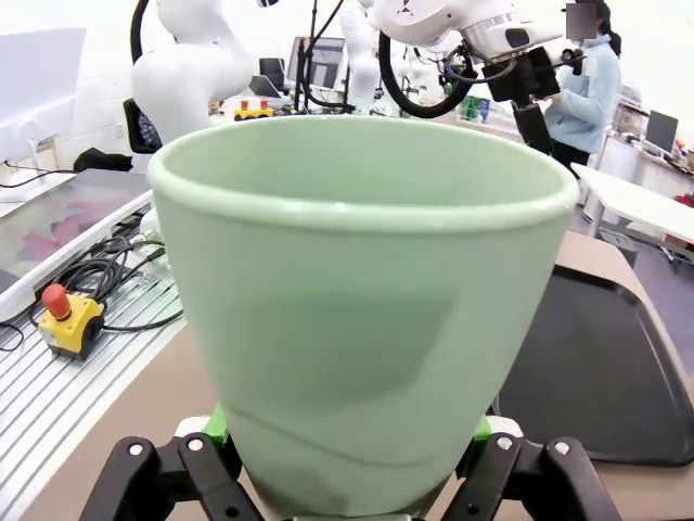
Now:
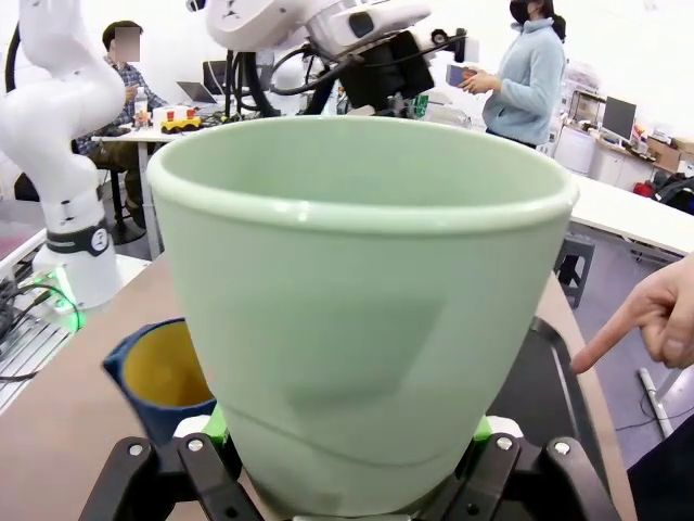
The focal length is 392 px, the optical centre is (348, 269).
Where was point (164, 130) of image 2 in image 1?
[238, 118]
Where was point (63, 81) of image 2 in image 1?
[204, 48]
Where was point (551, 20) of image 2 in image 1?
[608, 37]
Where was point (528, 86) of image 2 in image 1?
[586, 97]
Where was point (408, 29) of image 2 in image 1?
[542, 46]
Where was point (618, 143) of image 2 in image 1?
[660, 156]
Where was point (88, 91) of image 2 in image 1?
[226, 62]
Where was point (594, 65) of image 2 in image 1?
[638, 78]
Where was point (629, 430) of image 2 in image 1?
hidden
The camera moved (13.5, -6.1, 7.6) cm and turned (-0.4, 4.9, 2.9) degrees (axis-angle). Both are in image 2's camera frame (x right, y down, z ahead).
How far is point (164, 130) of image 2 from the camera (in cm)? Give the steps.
In image 1: (238, 118)
Lens distortion: too large to triangulate
Estimated depth ≈ 157.1 cm
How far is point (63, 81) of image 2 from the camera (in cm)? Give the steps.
In image 1: (204, 48)
Lens distortion: too large to triangulate
Estimated depth ≈ 42.4 cm
